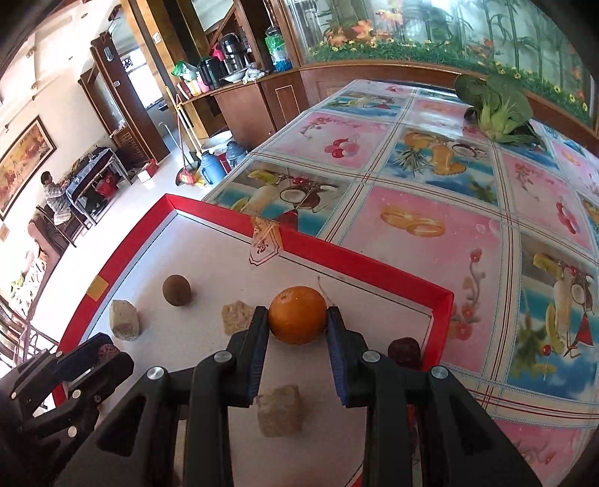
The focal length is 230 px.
Grasp planning: width of the orange at (298, 315) (centimeters)? 2.9
i need the depth for the orange at (298, 315)
Measure in centimeters. 10.7
